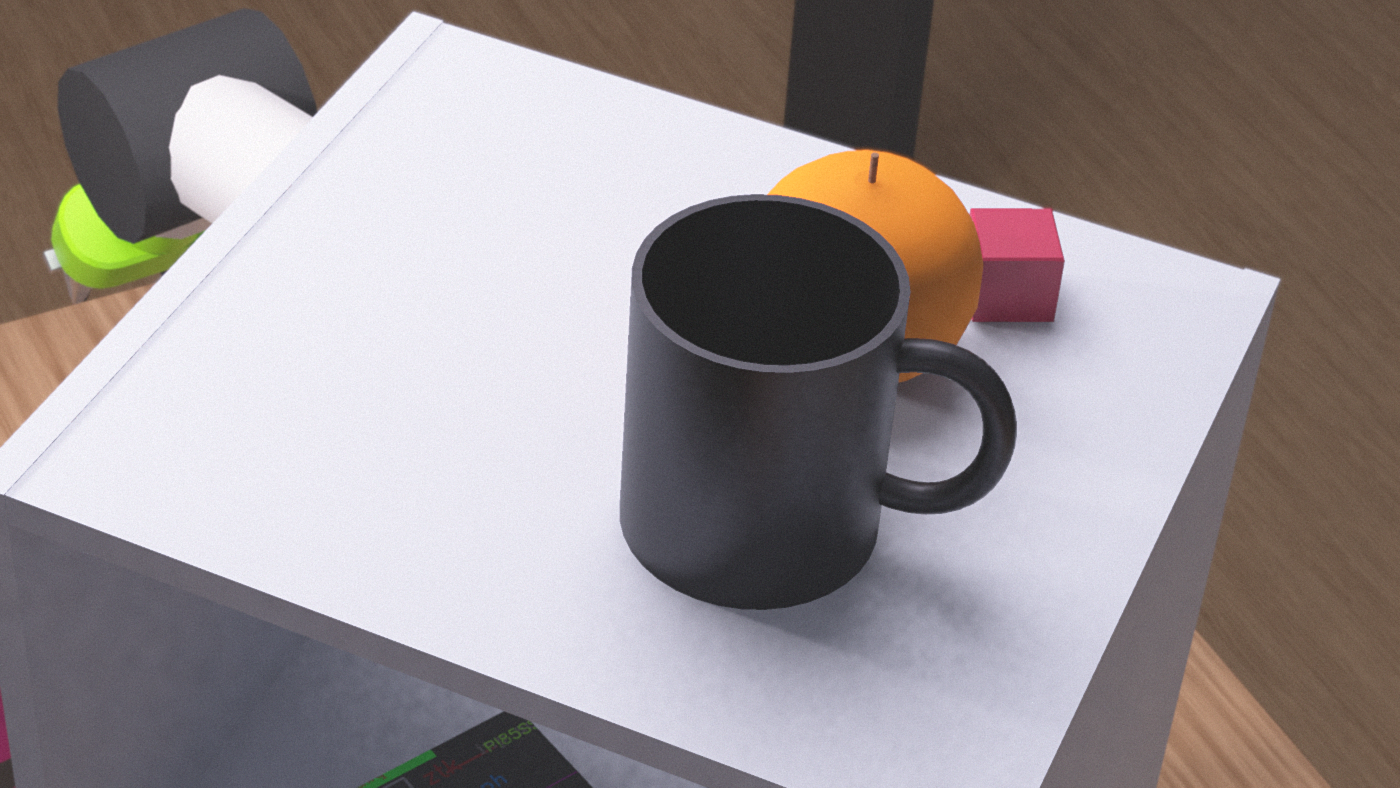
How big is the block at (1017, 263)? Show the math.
Real size ~ 3.8 cm
Edges: (1017, 208), (1017, 321)
Size in pixels = 321 - 208 = 113 px
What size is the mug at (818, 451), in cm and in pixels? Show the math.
Real size ~ 11.8 cm
Edges: (811, 601), (831, 207)
Size in pixels = sqrt((831 - 811)**2 + (601 - 207)**2) = 395 px
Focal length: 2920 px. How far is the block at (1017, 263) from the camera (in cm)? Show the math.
Depth = focal length * real size / size in pixels = 2920 * 3.8 / 113 = 98.2 cm
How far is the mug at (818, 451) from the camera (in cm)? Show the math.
Depth = focal length * real size / size in pixels = 2920 * 11.8 / 395 = 87.2 cm
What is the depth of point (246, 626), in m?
1.095
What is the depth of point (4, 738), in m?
1.643
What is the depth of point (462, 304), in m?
0.968
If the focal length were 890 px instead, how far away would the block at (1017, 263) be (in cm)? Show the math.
Depth = focal length * real size / size in pixels = 890 * 3.8 / 113 = 29.9 cm
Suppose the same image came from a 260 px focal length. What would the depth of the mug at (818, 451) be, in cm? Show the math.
Depth = focal length * real size / size in pixels = 260 * 11.8 / 395 = 7.8 cm
